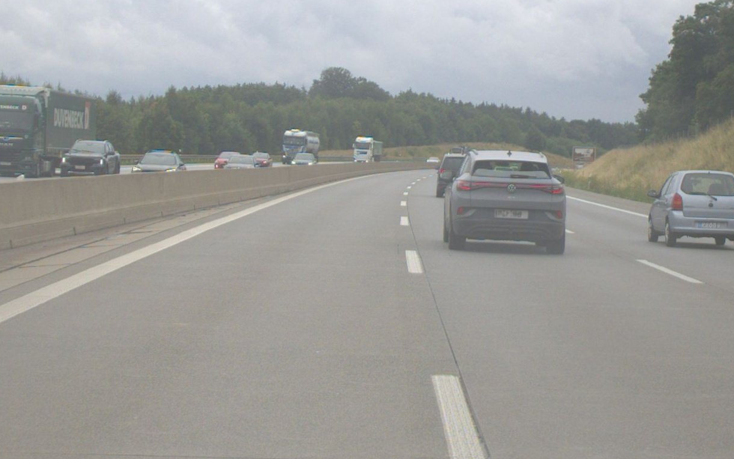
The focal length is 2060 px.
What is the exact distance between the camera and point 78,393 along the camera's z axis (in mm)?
12557

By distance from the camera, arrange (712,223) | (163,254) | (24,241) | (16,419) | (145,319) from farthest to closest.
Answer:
(712,223), (24,241), (163,254), (145,319), (16,419)

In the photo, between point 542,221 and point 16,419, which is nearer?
point 16,419

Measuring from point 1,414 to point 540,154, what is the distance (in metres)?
20.0

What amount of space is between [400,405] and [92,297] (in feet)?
26.5

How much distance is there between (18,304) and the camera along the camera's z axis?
18.7 m

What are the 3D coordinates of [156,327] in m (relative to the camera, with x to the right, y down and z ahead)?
(-1.73, 0.80, 16.96)

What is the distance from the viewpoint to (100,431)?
1095 cm

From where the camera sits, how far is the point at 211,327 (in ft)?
56.5

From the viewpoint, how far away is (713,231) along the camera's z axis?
36.4 meters

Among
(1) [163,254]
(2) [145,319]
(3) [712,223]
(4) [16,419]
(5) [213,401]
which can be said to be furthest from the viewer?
(3) [712,223]

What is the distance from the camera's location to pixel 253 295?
68.5 feet

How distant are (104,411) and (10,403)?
2.11 feet

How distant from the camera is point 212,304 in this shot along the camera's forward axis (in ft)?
63.6

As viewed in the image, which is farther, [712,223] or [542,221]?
[712,223]

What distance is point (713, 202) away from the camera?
3645 cm

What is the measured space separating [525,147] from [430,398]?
59.9 ft

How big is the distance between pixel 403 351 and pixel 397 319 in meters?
2.87

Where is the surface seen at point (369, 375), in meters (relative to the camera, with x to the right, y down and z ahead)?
(0.02, 0.98, 13.87)

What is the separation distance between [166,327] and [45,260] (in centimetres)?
967

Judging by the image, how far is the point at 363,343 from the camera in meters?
16.1

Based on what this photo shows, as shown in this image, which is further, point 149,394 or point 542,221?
point 542,221

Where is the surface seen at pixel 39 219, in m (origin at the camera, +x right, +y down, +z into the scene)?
(-4.92, -0.15, 30.97)
